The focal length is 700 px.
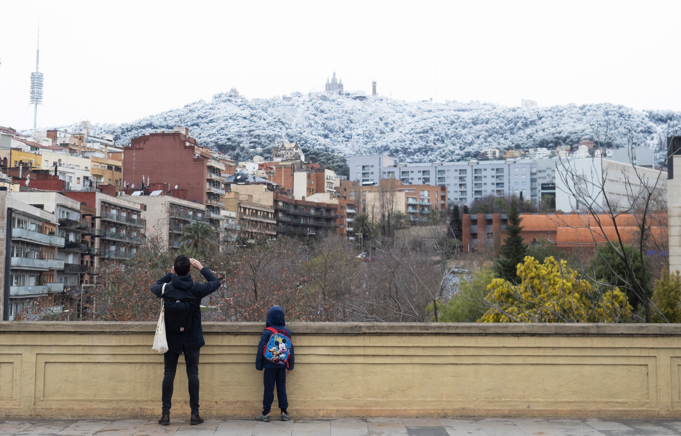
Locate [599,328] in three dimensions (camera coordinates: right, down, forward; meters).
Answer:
(2.93, 1.25, 7.90)

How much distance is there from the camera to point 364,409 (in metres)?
7.91

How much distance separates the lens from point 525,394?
7.89 meters

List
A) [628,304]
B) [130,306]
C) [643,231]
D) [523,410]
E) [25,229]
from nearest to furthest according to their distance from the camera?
[523,410], [643,231], [628,304], [130,306], [25,229]

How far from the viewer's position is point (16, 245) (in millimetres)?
55000

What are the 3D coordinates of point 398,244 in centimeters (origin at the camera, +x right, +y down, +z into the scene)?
(548, 255, 6619)

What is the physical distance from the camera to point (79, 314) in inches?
2147

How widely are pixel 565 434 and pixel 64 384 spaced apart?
5489mm

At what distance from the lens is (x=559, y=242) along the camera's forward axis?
12.0 metres

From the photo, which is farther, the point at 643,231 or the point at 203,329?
the point at 643,231

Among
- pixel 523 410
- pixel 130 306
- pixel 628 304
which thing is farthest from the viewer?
pixel 130 306

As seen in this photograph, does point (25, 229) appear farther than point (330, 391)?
Yes

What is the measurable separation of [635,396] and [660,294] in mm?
14676

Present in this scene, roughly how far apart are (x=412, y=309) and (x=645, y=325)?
50.3ft

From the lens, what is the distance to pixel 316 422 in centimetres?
767

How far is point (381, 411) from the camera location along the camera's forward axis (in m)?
7.91

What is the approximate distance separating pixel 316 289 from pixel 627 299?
26.2m

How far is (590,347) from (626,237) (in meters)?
67.9

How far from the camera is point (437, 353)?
26.1ft

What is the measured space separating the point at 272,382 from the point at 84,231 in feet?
214

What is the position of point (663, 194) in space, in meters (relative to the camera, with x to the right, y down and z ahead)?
(31.47, -2.31, 68.06)

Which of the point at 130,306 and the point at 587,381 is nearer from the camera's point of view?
the point at 587,381

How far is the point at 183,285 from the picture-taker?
7418 millimetres
